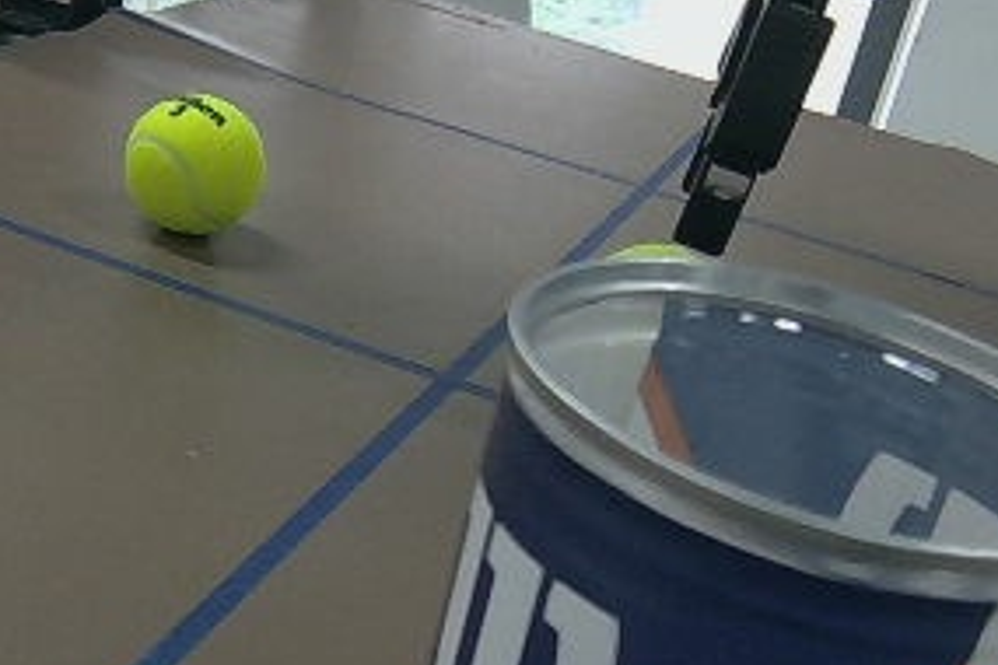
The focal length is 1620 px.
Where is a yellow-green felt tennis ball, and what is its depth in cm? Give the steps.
Location: (190, 152)
Edges: (127, 164), (264, 164)
Size in pixels = 264 − 127 = 137 px
Actual size ≈ 6.5 cm
Distance from the camera = focal length × actual size / size in pixels = 1620 × 6.5 / 137 = 76.9 cm
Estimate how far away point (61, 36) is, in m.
1.073
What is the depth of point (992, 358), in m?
0.212
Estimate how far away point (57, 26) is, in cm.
130.8
